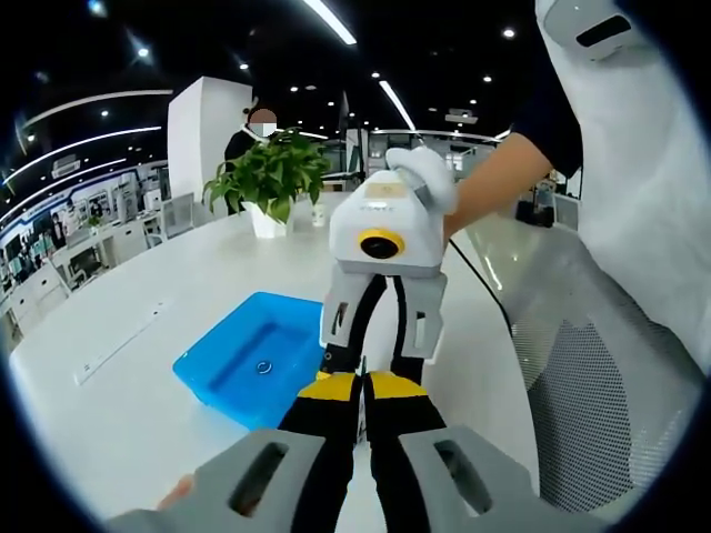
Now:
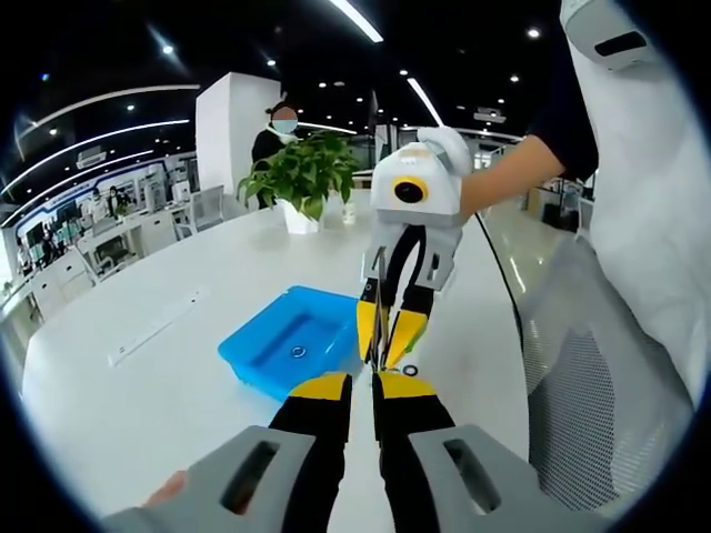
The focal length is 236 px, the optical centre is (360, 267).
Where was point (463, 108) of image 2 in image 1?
[435, 110]
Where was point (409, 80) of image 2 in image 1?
[381, 83]
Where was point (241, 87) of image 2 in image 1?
[213, 92]
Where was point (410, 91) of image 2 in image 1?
[382, 94]
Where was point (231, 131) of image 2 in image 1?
[202, 137]
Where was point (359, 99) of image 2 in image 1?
[330, 103]
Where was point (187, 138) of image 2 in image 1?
[159, 145]
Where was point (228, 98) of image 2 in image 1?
[200, 103]
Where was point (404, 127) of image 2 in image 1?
[376, 130]
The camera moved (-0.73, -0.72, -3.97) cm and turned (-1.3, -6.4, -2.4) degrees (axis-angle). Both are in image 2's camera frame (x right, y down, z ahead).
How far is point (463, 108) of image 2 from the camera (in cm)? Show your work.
In image 1: (435, 110)
Lens distortion: too large to triangulate
Depth ~ 413.4 cm
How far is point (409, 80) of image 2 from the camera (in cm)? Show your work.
In image 1: (381, 83)
Lens distortion: too large to triangulate
Depth ~ 307.2 cm
